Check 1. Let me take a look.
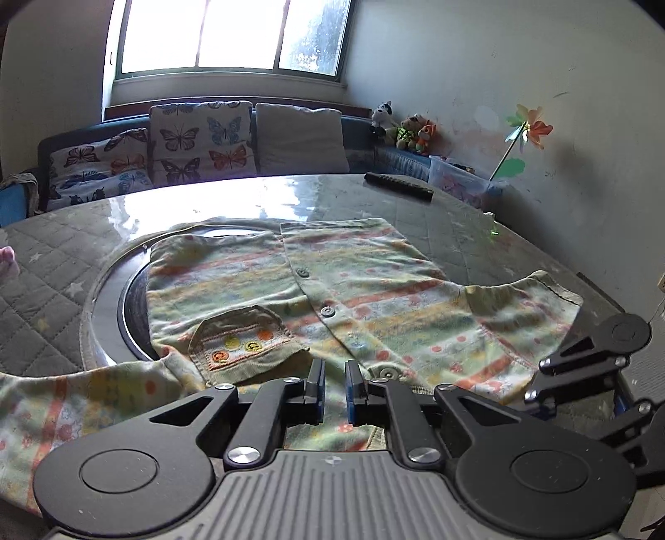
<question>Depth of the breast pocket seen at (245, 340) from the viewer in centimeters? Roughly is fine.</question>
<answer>Depth: 24 cm.</answer>
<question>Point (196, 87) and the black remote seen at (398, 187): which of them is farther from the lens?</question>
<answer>Point (196, 87) is deeper.</answer>
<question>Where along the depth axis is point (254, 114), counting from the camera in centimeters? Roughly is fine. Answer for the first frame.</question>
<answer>162 cm or so.</answer>
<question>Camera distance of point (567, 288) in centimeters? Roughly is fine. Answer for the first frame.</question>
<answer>Roughly 44 cm from the viewpoint.</answer>
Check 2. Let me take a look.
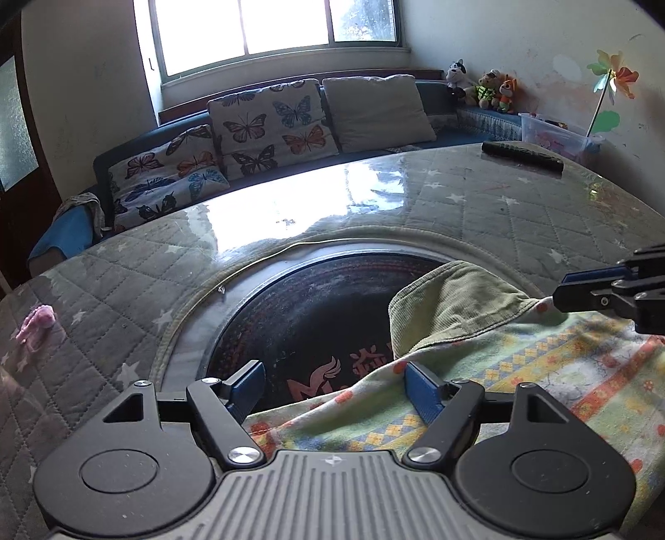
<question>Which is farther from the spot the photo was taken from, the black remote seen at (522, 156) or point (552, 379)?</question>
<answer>Looks like the black remote seen at (522, 156).</answer>
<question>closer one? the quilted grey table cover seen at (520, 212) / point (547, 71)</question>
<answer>The quilted grey table cover seen at (520, 212) is closest.</answer>
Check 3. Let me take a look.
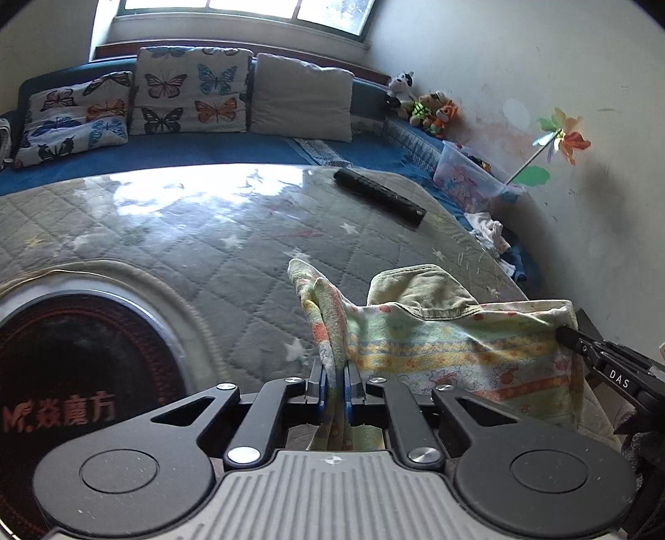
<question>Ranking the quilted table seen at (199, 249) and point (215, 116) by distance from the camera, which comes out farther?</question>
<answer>Looks like point (215, 116).</answer>
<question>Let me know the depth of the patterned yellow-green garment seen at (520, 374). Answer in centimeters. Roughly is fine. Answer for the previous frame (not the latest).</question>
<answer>14 cm or so.</answer>
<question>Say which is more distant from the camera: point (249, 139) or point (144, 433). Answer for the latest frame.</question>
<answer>Point (249, 139), I'd say.</answer>
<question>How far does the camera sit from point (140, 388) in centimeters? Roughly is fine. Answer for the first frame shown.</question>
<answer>I'd say 17 cm.</answer>
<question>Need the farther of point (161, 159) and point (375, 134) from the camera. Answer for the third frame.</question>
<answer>Point (375, 134) is deeper.</answer>
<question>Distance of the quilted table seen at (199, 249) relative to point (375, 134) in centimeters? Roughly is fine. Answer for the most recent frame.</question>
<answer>roughly 188 cm</answer>
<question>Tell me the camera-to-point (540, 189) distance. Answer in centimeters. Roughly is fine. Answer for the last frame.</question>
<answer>Roughly 124 cm.</answer>
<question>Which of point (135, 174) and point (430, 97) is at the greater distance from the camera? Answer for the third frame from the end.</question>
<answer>I think point (430, 97).</answer>
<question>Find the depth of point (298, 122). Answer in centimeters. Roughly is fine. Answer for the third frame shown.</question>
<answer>Somewhere near 149 cm.</answer>
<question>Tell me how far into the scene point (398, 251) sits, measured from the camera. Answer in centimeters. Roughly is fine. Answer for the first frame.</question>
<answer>It's about 40 cm away.</answer>
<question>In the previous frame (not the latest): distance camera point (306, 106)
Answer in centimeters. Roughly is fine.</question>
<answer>Close to 143 cm.</answer>
